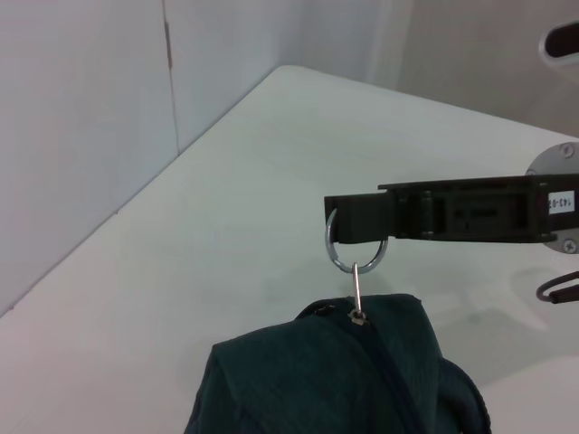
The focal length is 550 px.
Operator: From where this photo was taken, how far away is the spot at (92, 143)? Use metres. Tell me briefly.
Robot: From the viewpoint of this photo, the spot at (92, 143) is 0.466 metres away.
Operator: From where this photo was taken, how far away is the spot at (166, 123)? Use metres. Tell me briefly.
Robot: From the viewpoint of this photo, the spot at (166, 123) is 0.562 metres away.
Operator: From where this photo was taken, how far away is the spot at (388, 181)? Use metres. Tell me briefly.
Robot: From the viewpoint of this photo, the spot at (388, 181) is 0.606 metres away.
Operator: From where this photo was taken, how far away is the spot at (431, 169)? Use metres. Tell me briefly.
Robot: From the viewpoint of this photo, the spot at (431, 169) is 0.627 metres away.
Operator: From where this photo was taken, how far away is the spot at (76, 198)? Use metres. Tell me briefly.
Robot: From the viewpoint of this photo, the spot at (76, 198) is 0.472 metres away.
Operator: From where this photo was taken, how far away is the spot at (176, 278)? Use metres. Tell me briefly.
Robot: From the viewpoint of this photo, the spot at (176, 278) is 0.482 metres away.
